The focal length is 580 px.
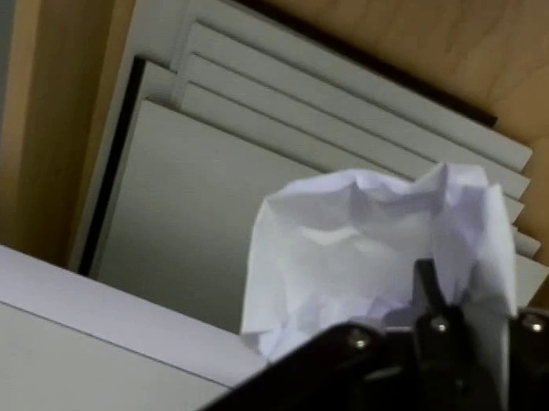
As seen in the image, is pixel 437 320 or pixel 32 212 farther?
pixel 32 212

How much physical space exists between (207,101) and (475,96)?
16.6 cm

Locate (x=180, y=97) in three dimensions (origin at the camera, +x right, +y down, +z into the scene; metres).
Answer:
(-0.056, -0.066, 0.372)

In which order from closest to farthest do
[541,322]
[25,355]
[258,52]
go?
[541,322] < [25,355] < [258,52]

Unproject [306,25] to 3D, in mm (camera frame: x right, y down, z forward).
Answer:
(20, -107, 355)

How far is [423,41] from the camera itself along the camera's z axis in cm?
34.8

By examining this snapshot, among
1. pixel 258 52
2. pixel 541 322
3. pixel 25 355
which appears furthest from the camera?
pixel 258 52

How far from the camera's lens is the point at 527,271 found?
0.382 metres

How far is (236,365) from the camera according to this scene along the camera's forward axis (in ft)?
0.980

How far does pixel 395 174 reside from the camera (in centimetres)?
36.9

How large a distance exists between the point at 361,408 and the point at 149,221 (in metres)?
0.310

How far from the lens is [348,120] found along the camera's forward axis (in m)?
0.363

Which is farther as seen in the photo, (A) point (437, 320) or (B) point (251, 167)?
(B) point (251, 167)

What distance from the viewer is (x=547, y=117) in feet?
1.161

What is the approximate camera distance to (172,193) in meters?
0.396

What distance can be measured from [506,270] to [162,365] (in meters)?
0.206

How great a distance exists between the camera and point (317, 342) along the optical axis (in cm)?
11.8

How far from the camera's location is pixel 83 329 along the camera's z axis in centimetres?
29.2

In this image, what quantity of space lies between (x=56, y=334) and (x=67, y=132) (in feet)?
0.462

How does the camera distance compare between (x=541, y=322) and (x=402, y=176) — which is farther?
(x=402, y=176)

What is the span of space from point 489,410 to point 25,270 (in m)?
0.275

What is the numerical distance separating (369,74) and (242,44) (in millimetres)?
77

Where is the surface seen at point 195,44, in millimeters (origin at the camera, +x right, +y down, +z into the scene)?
(-45, -95, 359)
